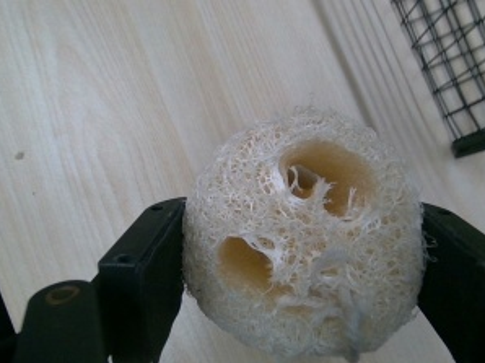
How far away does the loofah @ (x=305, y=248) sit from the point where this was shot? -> Around 6.8 centimeters.
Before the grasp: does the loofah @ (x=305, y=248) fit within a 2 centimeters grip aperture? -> no
